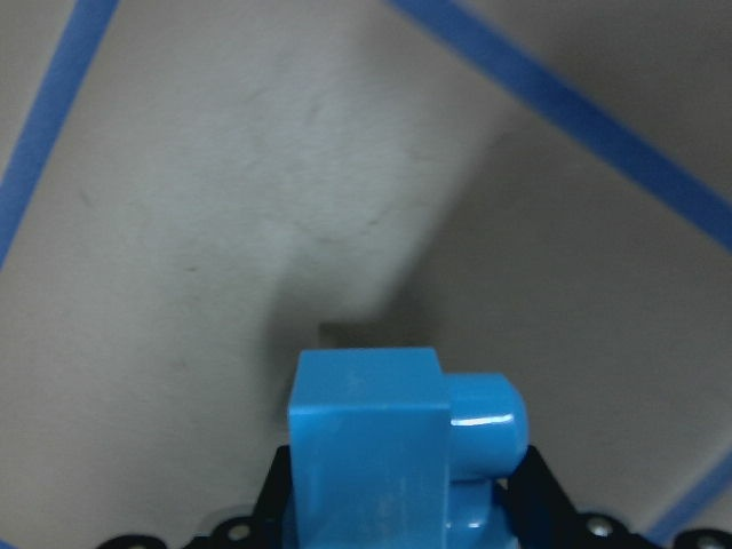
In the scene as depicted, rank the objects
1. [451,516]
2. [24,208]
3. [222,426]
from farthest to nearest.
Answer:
[222,426]
[24,208]
[451,516]

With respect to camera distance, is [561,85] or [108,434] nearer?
[561,85]

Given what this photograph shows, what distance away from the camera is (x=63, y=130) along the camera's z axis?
0.493ft

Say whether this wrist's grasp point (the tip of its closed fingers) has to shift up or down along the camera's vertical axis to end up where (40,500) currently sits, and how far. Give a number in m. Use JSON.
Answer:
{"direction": "down", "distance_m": 0.024}

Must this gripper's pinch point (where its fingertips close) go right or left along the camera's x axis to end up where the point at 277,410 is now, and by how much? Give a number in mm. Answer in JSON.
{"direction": "left", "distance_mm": 43}

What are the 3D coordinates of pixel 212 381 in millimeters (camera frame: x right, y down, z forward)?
(-51, 34, 174)

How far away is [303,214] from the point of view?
6.11 inches

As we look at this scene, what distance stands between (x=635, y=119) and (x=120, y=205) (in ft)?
0.483

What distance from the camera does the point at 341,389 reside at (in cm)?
12.2

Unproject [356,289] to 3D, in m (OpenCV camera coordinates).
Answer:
(-0.004, 0.004, 0.162)

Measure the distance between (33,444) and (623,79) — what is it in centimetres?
22.0

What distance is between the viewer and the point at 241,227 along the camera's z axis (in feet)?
0.516

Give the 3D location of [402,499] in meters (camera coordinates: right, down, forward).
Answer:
(0.008, 0.051, 0.121)

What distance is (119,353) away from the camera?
6.78 inches

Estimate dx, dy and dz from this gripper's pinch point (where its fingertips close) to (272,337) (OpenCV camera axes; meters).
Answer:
(-0.043, -0.038, 0.008)

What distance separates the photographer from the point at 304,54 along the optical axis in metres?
0.141

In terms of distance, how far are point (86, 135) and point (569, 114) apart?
0.441 ft

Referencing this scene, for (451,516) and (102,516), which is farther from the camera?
(102,516)

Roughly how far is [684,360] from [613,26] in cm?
10.2

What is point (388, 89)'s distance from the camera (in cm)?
14.3

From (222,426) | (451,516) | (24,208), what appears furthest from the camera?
(222,426)

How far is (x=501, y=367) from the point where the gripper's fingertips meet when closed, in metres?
0.042

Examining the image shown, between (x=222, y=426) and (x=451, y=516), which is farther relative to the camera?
(x=222, y=426)

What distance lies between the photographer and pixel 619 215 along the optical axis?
0.152 metres

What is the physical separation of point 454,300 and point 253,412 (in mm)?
77

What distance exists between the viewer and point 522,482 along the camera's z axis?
13.5 cm

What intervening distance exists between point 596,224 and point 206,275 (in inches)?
4.59
